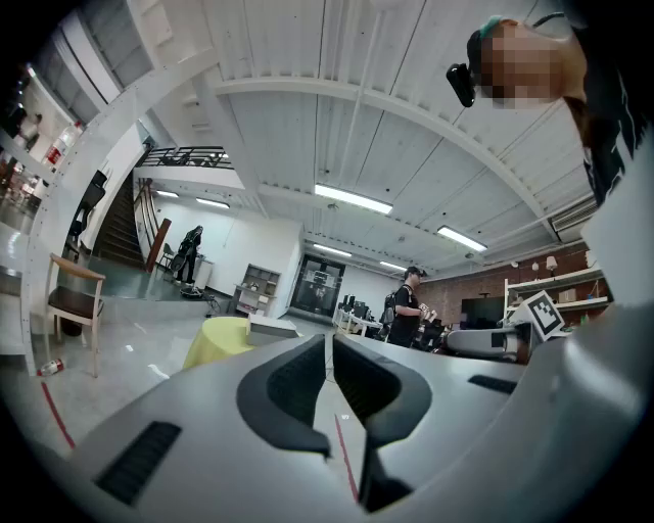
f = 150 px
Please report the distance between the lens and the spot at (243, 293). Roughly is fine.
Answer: 358 centimetres.
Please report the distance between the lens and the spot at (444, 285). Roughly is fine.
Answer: 445 centimetres.
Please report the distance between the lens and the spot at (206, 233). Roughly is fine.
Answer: 384 centimetres.
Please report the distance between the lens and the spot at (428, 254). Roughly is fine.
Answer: 407 centimetres.
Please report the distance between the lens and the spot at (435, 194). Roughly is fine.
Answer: 209 centimetres.
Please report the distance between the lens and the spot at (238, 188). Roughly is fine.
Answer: 294 centimetres.
